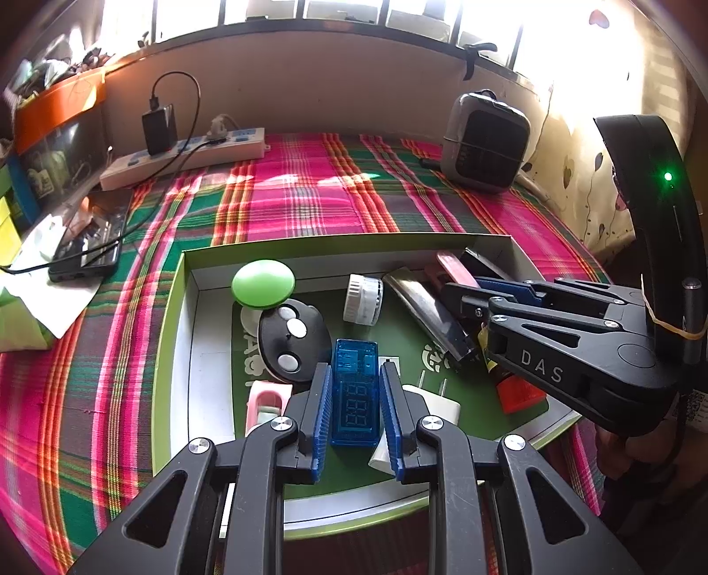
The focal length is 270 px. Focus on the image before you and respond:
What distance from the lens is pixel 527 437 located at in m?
0.126

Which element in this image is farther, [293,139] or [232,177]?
[293,139]

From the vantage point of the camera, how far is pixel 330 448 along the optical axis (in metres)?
0.116

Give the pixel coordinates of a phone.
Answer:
(89, 257)

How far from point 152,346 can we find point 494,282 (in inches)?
8.68

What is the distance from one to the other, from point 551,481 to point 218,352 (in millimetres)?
159

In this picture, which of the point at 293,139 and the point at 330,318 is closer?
the point at 330,318

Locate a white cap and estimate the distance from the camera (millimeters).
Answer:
(363, 299), 145 millimeters

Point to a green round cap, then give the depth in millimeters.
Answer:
(263, 283), 134 millimeters

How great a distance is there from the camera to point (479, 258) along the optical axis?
17.6 cm

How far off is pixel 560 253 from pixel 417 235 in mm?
246

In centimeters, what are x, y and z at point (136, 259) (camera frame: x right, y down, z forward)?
(-18.3, -3.4, 17.4)

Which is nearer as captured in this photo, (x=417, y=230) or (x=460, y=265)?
(x=460, y=265)

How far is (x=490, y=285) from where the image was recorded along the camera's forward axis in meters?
0.162

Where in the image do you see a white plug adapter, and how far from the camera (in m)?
(436, 400), 0.116 m

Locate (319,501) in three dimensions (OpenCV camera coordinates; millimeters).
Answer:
(-15, 90, 97)

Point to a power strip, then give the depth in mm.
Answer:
(186, 159), 252 mm

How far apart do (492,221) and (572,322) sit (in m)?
0.231

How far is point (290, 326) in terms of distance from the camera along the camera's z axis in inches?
5.00

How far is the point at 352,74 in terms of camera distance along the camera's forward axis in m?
0.350

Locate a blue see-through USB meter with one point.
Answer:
(354,398)

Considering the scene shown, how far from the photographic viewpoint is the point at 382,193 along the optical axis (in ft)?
0.913

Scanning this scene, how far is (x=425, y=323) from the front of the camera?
163 millimetres
